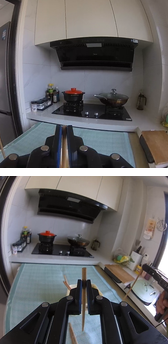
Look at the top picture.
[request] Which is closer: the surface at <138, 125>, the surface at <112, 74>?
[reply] the surface at <138, 125>
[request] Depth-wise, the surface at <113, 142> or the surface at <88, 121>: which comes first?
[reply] the surface at <113, 142>
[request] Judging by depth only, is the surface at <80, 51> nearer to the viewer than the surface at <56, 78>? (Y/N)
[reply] Y
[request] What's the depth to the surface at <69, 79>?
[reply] 1369 mm
